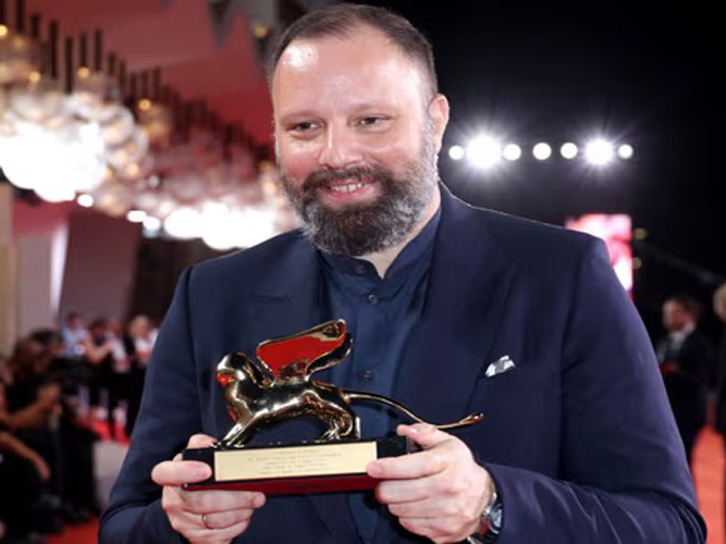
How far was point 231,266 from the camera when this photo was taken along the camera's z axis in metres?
1.70

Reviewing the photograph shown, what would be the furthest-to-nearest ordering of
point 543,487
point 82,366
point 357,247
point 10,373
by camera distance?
point 82,366 > point 10,373 > point 357,247 > point 543,487

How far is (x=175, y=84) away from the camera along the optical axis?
13.8 meters

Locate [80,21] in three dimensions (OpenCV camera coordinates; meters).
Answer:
(-2.53, -2.24, 9.69)

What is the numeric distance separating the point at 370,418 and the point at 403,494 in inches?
15.1

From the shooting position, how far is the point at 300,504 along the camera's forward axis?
1505 mm

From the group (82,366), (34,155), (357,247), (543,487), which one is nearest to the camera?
(543,487)

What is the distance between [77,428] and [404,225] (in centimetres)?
782

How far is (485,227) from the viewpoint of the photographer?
1639mm

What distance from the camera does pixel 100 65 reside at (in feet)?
31.7

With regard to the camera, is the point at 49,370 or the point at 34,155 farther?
the point at 49,370

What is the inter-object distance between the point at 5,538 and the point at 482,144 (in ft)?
24.2

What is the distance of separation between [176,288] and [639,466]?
30.8 inches

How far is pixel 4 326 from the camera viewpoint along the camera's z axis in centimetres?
1103

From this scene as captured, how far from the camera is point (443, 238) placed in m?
1.61

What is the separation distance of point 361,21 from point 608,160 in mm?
13251

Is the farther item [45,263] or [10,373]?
[45,263]

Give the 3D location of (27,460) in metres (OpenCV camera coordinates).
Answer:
(-2.32, 1.31, 7.51)

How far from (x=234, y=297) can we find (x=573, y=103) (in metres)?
12.1

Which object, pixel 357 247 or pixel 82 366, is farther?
pixel 82 366

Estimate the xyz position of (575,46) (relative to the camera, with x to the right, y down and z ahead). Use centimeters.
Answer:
(258, -274, 1301)

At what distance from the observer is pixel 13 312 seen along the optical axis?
11652 mm

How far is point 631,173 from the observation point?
15.8m
